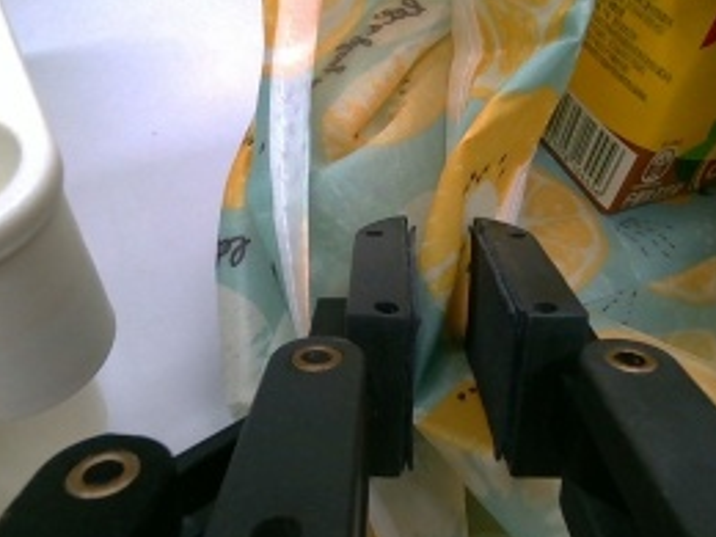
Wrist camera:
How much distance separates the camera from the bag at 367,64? About 11.8 centimeters.
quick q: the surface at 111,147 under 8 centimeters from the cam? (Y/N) N
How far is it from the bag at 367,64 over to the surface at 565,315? I'd say 6.8 centimeters.
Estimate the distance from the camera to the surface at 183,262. 14.8 centimeters.
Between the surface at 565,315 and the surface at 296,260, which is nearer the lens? It looks like the surface at 565,315 is nearer.
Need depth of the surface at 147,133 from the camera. That's 17.8 centimeters.
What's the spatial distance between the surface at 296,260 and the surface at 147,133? My estimate is 10.0 centimeters.
